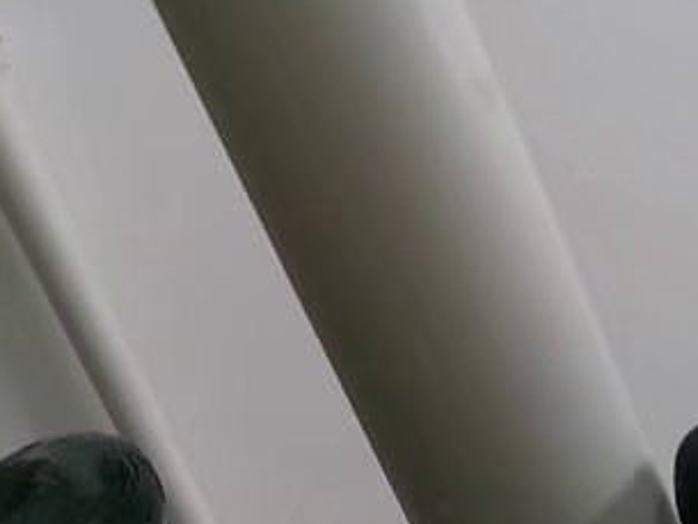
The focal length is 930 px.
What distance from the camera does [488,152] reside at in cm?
8.7

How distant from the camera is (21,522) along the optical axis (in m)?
0.072

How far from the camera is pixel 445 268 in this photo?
85 mm

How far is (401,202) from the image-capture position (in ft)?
0.274

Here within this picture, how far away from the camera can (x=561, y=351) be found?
0.282 feet

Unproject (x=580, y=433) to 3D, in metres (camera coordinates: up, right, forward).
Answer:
(-0.016, 0.022, 0.085)

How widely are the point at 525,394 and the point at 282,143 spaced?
3.2cm

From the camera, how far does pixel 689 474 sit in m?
0.088

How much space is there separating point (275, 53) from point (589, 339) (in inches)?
1.54

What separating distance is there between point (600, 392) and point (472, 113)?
0.029 m

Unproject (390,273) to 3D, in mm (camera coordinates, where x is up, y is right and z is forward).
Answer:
(-1, 4, 85)

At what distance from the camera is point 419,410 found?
87 millimetres

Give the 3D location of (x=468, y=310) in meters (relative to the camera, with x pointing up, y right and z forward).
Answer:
(-0.004, 0.011, 0.085)

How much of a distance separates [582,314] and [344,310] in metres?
0.023

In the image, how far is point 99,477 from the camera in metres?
0.086

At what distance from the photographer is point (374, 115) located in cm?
8.3
